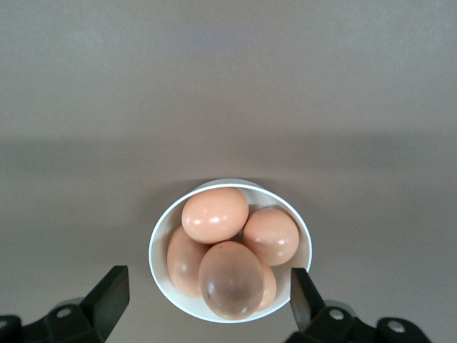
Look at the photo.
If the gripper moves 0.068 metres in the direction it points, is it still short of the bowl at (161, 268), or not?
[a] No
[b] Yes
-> a
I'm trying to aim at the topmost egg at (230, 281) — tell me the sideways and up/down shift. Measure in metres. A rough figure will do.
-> 0.01 metres right, then 0.01 metres down
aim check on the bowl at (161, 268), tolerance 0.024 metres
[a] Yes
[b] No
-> b
